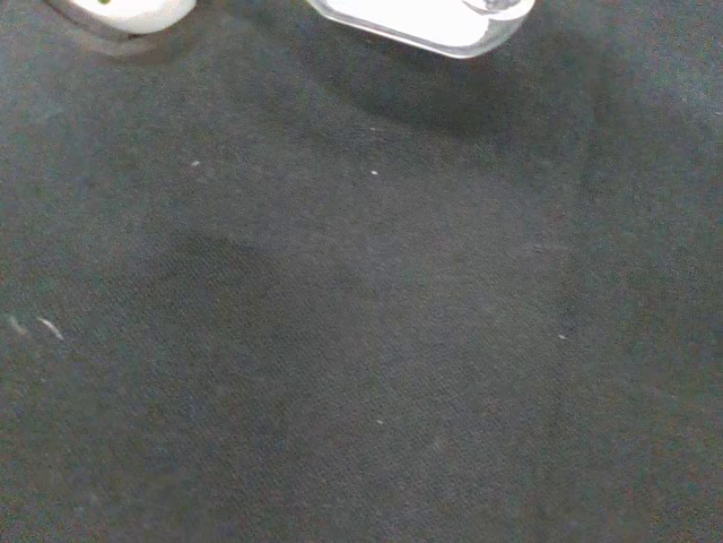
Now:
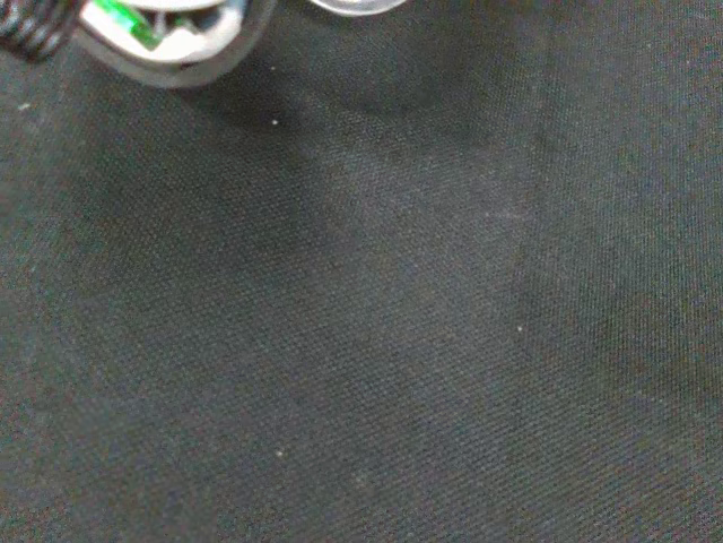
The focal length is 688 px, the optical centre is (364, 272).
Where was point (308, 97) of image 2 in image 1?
[401, 151]
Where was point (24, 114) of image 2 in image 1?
[197, 169]
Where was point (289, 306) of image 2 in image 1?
[385, 314]
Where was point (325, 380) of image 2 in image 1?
[411, 371]
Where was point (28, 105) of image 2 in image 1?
[199, 161]
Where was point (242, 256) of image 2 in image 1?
[351, 276]
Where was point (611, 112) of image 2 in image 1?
[650, 159]
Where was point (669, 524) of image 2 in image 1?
[673, 491]
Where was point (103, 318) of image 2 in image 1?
[255, 320]
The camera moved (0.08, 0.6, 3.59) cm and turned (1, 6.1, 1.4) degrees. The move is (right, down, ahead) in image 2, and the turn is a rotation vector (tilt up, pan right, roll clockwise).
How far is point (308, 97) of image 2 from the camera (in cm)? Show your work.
Match in image 1: (401, 151)
Lens distortion: small
With the camera's turn undone = (401, 151) rotated by (-1, -6.1, -1.4) degrees = (325, 163)
Shift in y = 163 - 97 = 66 px
Pixels from centre = 163 - 272 = -109 px
Depth = (focal length * move down - pixels from centre * move ahead) / shift = (688 * 0.6 - (-109) * 3.59) / 66 = (412.8 - (-391.31)) / 66 = 804.11 / 66 = 12.2 cm
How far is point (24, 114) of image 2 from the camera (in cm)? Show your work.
Match in image 1: (197, 169)
Lens distortion: small
With the camera's turn undone = (197, 169) rotated by (-1, -6.1, -1.4) degrees = (115, 183)
Shift in x = 115 - 24 = 91 px
Pixels from centre = 115 - 364 = -249 px
Depth = (focal length * move right - pixels from centre * move ahead) / shift = (688 * 0.08 - (-249) * 3.59) / 91 = (55.04 - (-893.91)) / 91 = 948.95 / 91 = 10.4 cm
